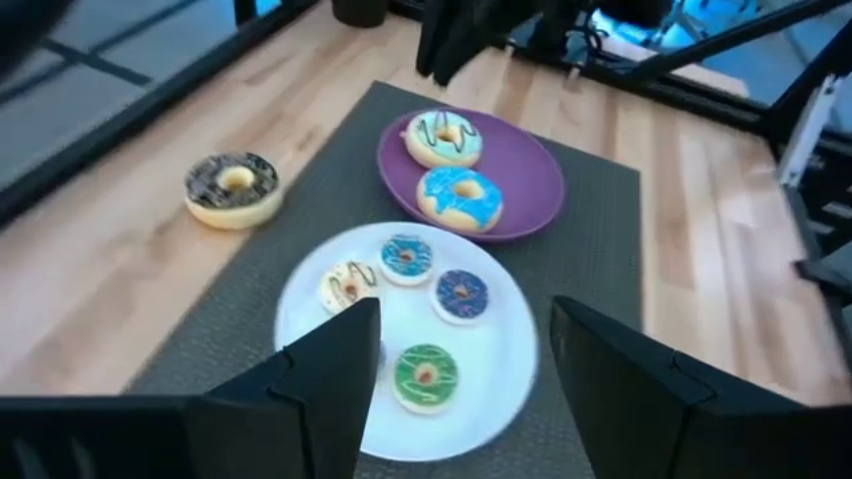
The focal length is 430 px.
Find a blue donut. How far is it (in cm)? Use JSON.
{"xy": [462, 290], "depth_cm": 35.9}
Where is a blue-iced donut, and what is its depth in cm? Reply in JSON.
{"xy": [459, 197], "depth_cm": 39.9}
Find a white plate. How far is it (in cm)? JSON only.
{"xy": [493, 347], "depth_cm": 34.5}
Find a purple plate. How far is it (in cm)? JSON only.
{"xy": [515, 164], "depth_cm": 49.7}
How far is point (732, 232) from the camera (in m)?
0.504
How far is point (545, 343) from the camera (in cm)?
36.4
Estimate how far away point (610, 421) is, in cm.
7.7
